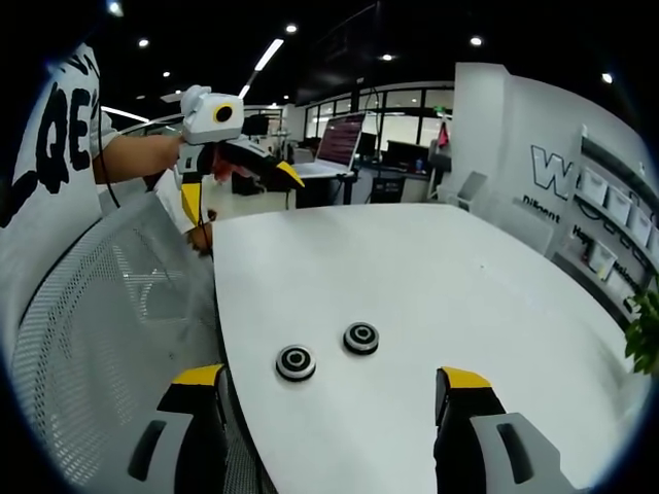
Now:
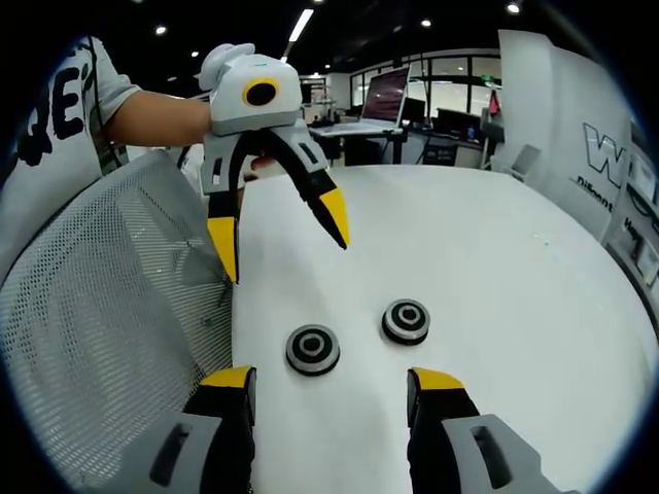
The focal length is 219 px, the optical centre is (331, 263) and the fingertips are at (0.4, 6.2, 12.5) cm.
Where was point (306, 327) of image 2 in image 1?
[290, 347]
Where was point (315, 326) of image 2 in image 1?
[296, 346]
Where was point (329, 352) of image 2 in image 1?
[309, 363]
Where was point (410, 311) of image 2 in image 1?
[363, 330]
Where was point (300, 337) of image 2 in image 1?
[286, 353]
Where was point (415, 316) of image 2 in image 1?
[367, 334]
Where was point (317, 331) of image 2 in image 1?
[298, 349]
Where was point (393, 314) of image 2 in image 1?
[351, 333]
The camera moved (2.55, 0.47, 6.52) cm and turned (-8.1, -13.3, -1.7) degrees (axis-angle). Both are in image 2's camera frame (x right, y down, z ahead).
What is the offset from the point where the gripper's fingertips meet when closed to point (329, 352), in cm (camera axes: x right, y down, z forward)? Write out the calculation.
Match in image 1: (309, 363)
Lens distortion: too large to triangulate
Depth ≈ 15.7 cm
Right of the camera ≈ -0.1 cm
Down from the camera ≈ 6.8 cm
Offset = (right, down, depth) − fingertips = (-0.1, 6.8, 15.7) − (0.4, 6.2, 12.5) = (-0.5, 0.6, 3.2) cm
Between the fingers? no
